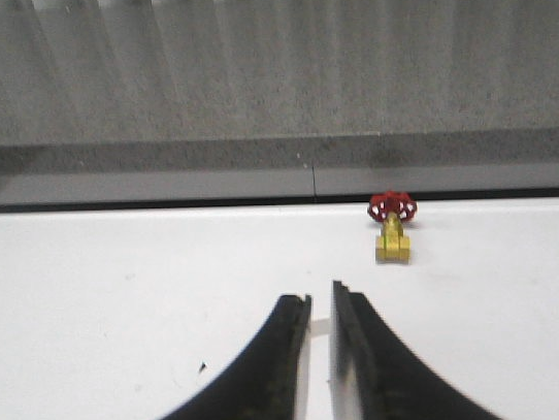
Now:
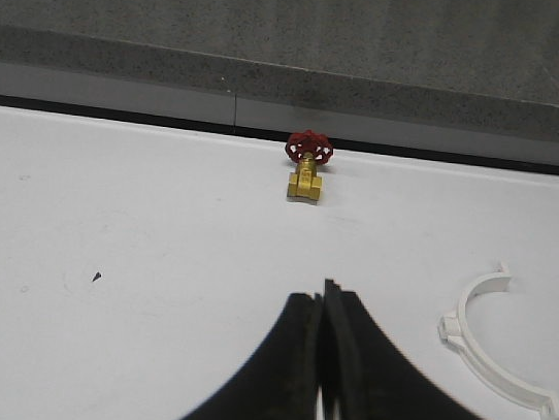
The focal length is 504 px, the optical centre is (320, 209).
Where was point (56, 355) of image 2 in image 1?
out of view
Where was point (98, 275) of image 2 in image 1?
[203, 365]
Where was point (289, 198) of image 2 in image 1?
[378, 262]
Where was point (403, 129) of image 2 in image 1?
[488, 173]
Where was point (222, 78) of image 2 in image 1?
[297, 155]
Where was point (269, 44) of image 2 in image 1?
[338, 114]
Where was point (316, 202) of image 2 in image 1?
[406, 262]
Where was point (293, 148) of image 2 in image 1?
[376, 209]
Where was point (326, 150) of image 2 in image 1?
[410, 207]
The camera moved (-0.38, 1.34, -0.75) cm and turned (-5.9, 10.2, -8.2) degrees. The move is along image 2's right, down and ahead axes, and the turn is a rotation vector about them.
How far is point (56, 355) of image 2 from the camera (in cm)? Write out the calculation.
Same point in image 1: out of view, so can't triangulate
Depth by eye ≈ 35.6 cm
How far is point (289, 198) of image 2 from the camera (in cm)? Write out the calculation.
Same point in image 1: (378, 262)
Lens distortion: small
Without the rotation = (378, 262) rotated by (5.9, -10.2, 8.2) degrees = (284, 211)
Parallax in y = 211 - 198 = 13 px
Pixels from centre = 211 - 209 = 2 px
Depth = (focal length * move down - pixels from centre * move ahead) / parallax = (504 * 1.34 - 2 * (-0.75)) / 13 = (675.36 - (-1.5)) / 13 = 676.86 / 13 = 52.1 cm
